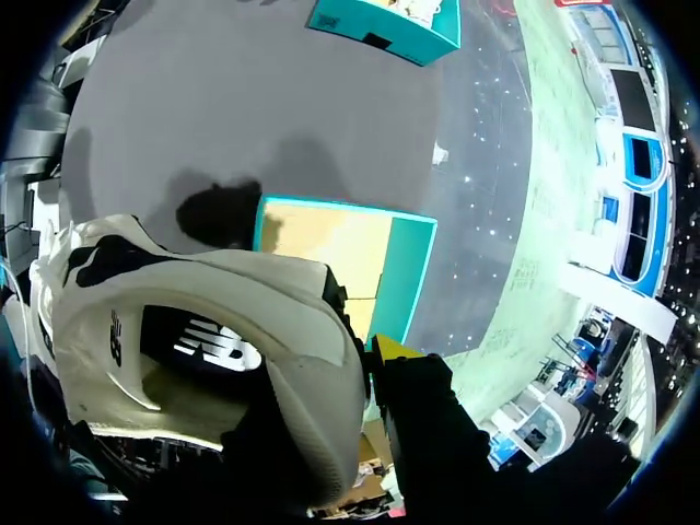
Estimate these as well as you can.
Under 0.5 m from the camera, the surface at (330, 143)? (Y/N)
Y

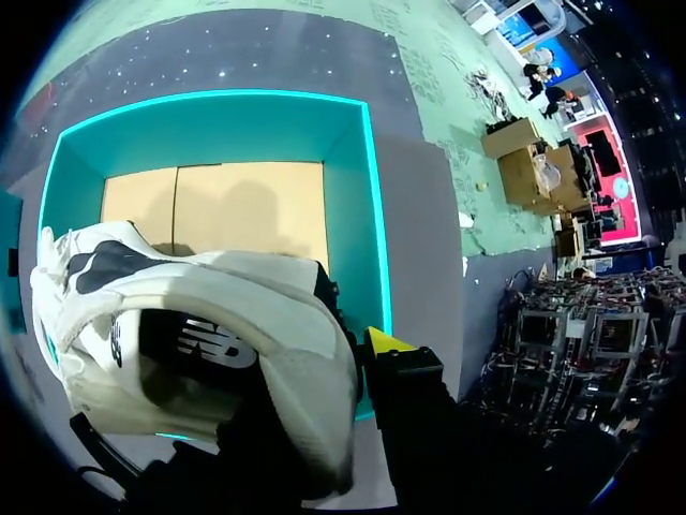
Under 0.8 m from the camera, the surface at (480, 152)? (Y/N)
N

